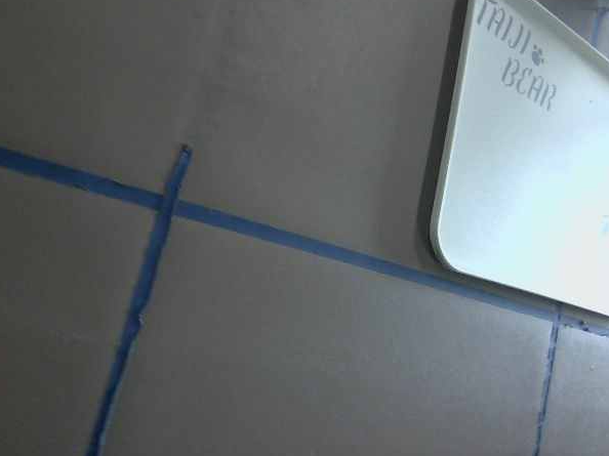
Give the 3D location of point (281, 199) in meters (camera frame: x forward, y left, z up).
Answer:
(0.312, 0.015, 0.019)

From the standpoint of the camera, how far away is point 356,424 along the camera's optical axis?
0.34 meters

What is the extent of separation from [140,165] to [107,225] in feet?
0.13

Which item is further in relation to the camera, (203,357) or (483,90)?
(483,90)

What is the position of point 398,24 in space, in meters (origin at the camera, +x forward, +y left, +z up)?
(0.368, -0.072, 0.157)

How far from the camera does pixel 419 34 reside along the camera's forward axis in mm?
379

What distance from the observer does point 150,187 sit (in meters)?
0.27

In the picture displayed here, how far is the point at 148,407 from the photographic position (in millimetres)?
265

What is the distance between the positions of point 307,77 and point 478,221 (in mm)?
196

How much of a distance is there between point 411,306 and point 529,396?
0.582ft

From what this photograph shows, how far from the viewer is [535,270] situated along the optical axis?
1.476 ft

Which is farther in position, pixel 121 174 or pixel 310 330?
pixel 310 330

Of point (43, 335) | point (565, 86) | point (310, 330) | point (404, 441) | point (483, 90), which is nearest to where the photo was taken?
point (43, 335)

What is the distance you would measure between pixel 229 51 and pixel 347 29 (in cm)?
9.6

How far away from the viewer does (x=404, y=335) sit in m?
0.37

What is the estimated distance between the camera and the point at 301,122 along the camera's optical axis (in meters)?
0.32

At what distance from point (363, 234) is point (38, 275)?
0.682ft

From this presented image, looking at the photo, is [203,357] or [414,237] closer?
[203,357]

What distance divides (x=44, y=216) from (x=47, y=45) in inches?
3.46

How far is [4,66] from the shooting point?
0.768 ft

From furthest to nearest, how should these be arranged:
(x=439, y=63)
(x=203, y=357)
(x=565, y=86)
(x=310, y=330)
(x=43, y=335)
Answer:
(x=565, y=86), (x=439, y=63), (x=310, y=330), (x=203, y=357), (x=43, y=335)

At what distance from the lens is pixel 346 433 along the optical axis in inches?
13.23

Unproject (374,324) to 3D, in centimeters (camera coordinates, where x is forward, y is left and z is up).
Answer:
(35.1, -5.2, -7.1)
